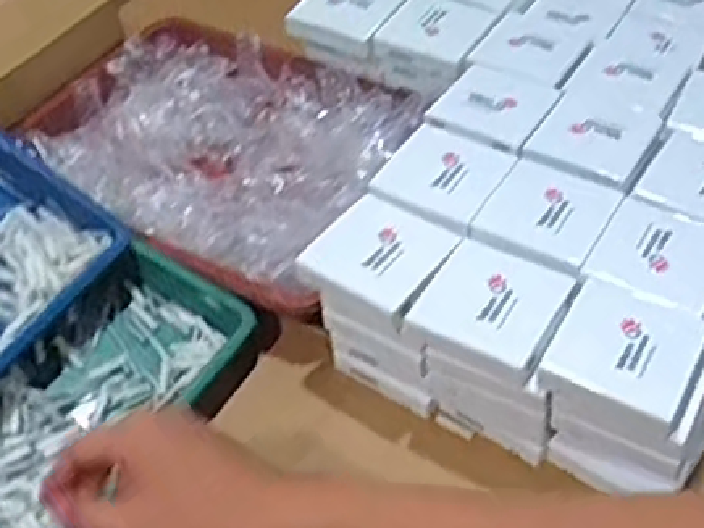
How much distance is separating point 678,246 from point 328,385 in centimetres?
27.1

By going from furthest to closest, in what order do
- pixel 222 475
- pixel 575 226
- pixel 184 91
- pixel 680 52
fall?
1. pixel 184 91
2. pixel 680 52
3. pixel 575 226
4. pixel 222 475

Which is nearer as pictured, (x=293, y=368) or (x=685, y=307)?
(x=685, y=307)

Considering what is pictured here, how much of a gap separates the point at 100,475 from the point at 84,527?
30 millimetres

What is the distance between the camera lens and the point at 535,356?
1.871 feet

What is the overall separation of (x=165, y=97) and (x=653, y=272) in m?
0.484

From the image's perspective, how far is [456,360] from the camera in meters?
0.603

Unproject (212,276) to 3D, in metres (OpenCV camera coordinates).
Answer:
(-0.106, 0.010, 0.712)

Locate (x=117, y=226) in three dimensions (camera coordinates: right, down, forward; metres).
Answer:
(-0.176, -0.028, 0.708)

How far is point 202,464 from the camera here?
50.2cm

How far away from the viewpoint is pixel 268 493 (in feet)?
1.617

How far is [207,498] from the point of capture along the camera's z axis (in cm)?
49.9

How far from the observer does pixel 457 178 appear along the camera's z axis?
0.680m

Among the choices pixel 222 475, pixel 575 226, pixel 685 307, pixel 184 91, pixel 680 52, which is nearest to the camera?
pixel 222 475

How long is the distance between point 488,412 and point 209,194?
1.095ft

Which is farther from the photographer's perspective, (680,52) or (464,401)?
(680,52)

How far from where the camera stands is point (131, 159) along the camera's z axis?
2.713 ft

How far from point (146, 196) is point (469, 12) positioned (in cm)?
32.6

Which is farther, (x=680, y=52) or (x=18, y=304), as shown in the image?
(x=680, y=52)

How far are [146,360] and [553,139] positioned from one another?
35.1 cm

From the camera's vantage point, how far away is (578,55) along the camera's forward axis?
775mm

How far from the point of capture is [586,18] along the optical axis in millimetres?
829

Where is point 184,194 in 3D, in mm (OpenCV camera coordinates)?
(-144, -61, 813)
